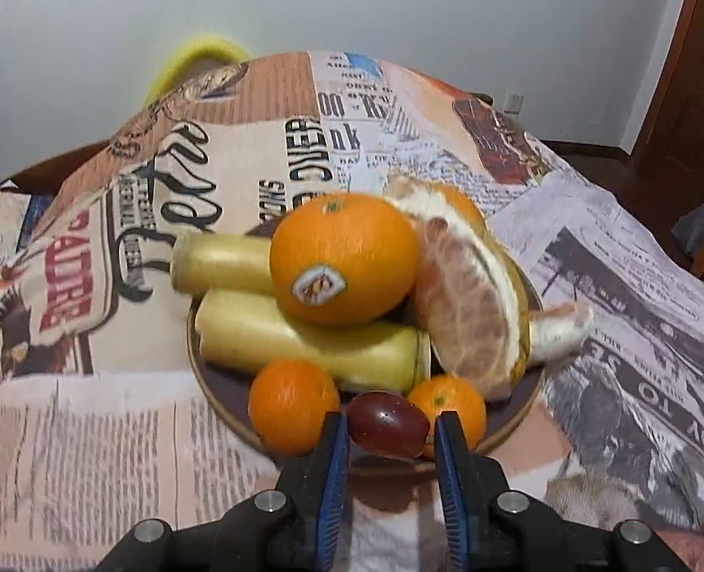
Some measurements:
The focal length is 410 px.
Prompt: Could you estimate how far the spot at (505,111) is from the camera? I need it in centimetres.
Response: 161 centimetres

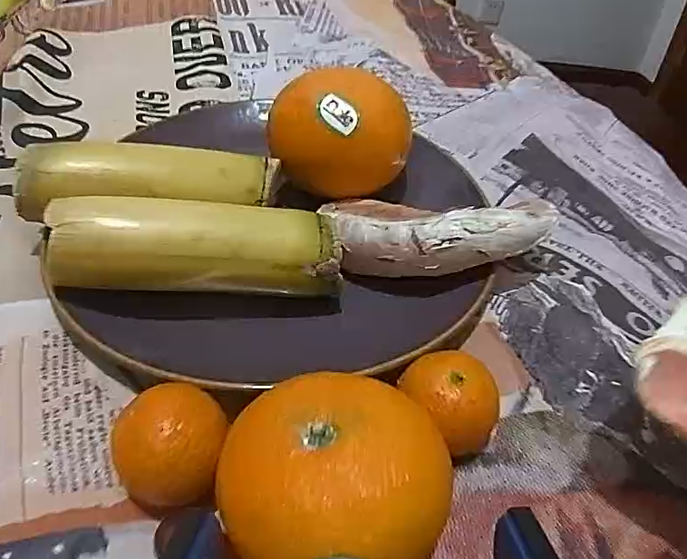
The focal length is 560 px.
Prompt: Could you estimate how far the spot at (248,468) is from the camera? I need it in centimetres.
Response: 13 centimetres

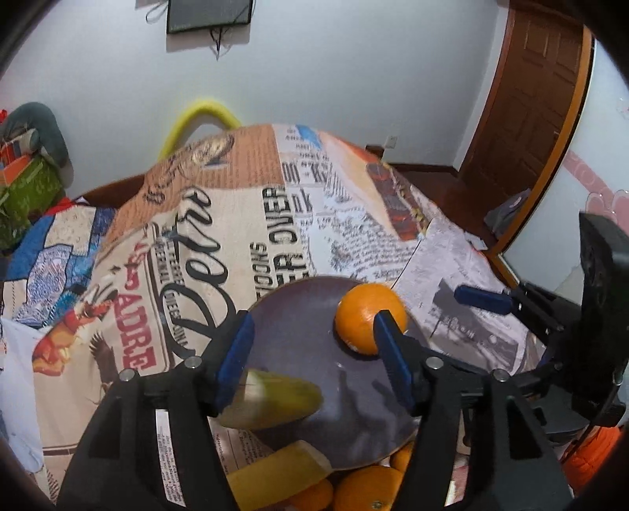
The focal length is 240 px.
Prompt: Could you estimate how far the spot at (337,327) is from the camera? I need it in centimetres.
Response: 21 centimetres

